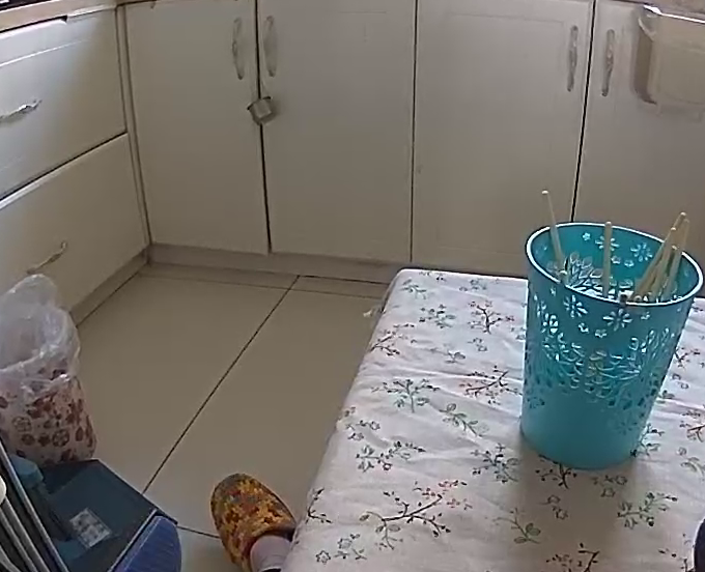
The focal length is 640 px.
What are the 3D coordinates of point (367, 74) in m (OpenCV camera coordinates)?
(0.025, -0.471, 1.365)

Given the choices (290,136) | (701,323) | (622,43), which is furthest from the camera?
(290,136)

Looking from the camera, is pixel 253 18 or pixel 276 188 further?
pixel 276 188

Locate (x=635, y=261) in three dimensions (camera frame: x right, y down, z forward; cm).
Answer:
(22.5, -2.2, 47.5)

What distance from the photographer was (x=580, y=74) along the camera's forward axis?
4.032 ft

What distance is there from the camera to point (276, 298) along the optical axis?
159.0cm

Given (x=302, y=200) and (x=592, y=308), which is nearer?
(x=592, y=308)

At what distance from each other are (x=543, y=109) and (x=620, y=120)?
168 millimetres

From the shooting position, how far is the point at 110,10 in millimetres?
1400

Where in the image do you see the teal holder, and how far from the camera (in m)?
(600,352), 0.399 m

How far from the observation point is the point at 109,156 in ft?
4.964

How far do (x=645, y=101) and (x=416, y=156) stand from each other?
52.5 centimetres

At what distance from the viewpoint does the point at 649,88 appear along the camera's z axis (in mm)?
1106

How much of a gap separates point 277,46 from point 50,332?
0.802 m

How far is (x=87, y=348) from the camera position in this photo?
142.7 cm

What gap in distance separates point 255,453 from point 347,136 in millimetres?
740

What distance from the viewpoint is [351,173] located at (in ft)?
4.879

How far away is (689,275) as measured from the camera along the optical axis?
417 millimetres
